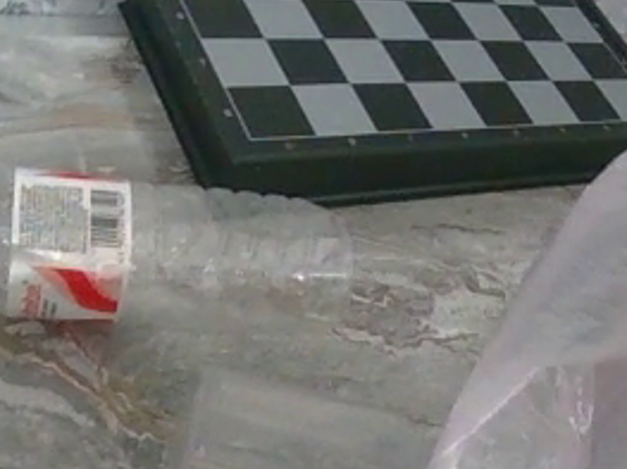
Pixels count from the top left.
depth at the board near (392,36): 61.4 centimeters
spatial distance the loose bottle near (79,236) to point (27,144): 13.1 centimeters
